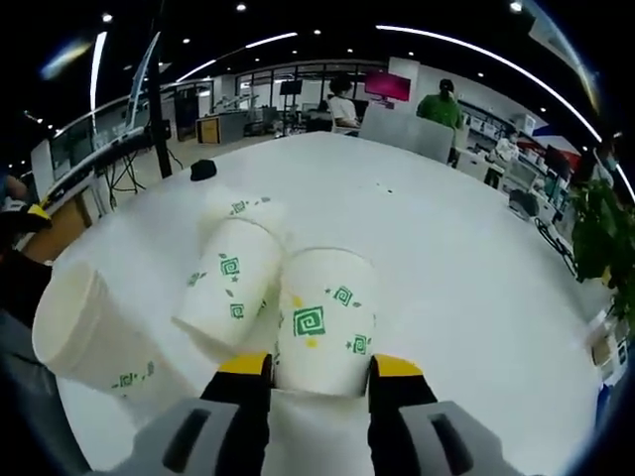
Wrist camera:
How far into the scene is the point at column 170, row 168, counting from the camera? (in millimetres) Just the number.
460
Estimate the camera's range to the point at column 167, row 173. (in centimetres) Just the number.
45.7
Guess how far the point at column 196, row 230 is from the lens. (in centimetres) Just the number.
24.8
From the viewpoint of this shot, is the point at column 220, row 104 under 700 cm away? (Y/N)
Y.
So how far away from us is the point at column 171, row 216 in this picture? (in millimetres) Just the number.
273
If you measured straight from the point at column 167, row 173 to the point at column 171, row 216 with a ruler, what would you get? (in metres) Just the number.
0.325
